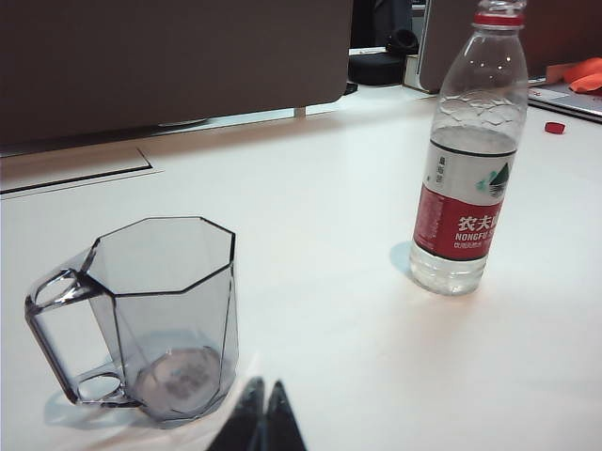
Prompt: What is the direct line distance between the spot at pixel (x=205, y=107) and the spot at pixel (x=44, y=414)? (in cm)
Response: I'd say 56.6 centimeters.

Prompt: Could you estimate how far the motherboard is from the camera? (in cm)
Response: I can't find the motherboard in this picture.

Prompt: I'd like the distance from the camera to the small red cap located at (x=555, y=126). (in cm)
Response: The camera is 78.8 centimeters from the small red cap located at (x=555, y=126).

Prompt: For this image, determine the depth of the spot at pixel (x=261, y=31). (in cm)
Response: Estimated at 71.4 centimeters.

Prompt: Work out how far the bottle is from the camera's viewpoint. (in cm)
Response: I'd estimate 31.0 centimeters.

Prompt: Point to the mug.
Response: (x=154, y=314)

